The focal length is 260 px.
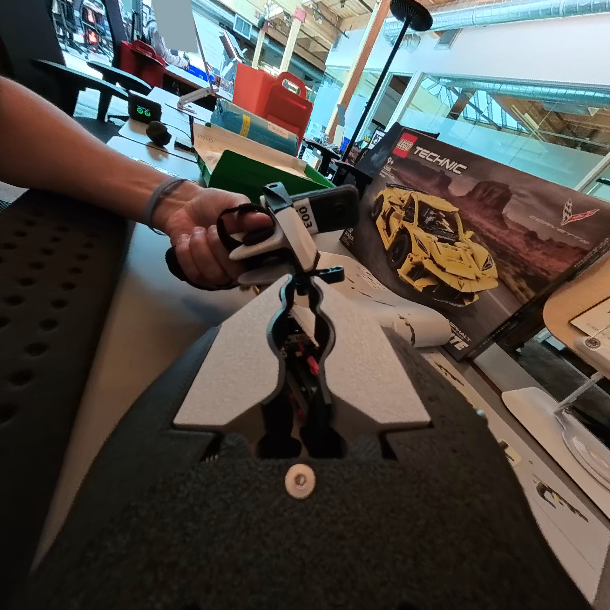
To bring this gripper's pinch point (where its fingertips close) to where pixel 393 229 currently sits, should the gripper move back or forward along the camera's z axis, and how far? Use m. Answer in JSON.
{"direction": "forward", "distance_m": 0.365}

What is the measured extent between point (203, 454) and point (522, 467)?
38.0 centimetres

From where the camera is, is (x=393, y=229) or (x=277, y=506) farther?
(x=393, y=229)

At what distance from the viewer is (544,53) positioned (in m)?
3.054

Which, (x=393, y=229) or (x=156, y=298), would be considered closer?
(x=156, y=298)

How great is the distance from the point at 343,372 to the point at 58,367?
0.606 ft

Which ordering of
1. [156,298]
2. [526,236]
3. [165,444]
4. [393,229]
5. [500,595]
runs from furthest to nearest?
[393,229] > [526,236] > [156,298] > [165,444] > [500,595]

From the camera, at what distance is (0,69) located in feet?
2.562

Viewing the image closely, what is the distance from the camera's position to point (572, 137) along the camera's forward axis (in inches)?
128.79

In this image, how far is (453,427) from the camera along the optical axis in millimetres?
63

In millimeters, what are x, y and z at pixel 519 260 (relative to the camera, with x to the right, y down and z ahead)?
(298, -61, 354)

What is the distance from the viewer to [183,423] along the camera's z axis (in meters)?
0.064

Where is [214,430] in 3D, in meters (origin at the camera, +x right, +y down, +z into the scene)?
(-0.022, 0.031, 0.063)

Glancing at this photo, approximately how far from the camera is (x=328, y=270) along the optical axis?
0.156 meters

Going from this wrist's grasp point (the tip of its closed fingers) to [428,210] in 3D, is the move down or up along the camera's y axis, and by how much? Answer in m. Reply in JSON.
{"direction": "up", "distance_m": 0.155}

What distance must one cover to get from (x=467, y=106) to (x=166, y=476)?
6.011 metres

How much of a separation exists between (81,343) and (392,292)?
1.533ft

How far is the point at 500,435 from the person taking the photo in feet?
1.031

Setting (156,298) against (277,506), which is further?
(156,298)

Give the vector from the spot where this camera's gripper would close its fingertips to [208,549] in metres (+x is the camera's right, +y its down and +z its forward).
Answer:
(-0.015, 0.055, -0.111)

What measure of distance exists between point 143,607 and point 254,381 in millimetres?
44

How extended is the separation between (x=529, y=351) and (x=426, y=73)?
499.5 cm

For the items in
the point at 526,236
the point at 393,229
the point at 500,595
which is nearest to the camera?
the point at 500,595

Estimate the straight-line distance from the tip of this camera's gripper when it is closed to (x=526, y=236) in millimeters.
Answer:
371

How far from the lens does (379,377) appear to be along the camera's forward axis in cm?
7.6

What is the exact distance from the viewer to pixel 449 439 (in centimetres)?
6.0

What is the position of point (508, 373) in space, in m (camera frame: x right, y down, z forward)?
(0.365, 0.123, 0.460)
